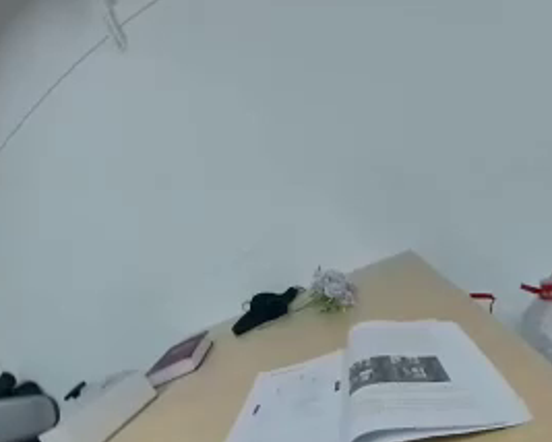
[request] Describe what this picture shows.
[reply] A light wooden table against a pale wall holds a book with printed pages, a dark reddish book, a black cloth-like item and a small bunch of pale flowers.
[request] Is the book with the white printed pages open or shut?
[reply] Open
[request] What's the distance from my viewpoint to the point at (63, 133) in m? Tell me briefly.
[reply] About 1.39m from the camera.
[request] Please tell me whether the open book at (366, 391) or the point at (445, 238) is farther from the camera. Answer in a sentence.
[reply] The point at (445, 238) is deeper.
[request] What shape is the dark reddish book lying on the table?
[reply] It is a flat rectangle.
